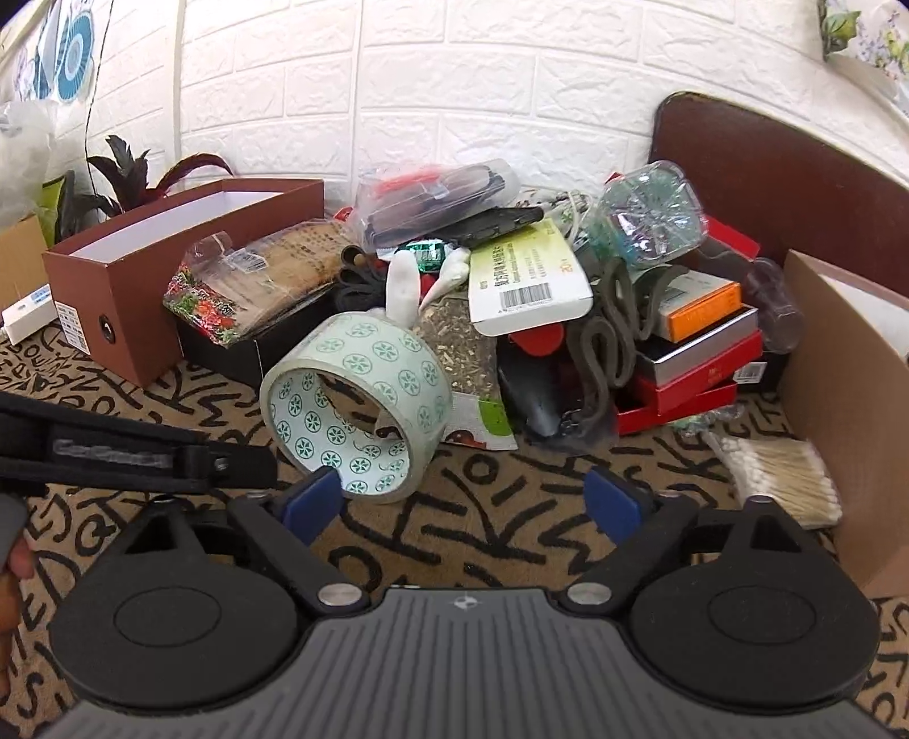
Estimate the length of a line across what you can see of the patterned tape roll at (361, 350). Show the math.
Actual size ≈ 8.2 cm
Edges: (283, 359), (436, 447)
Size in pixels = √((436 − 283)² + (447 − 359)²) = 177 px
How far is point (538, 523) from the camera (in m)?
0.212
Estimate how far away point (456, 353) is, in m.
0.257
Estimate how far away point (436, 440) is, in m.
0.204
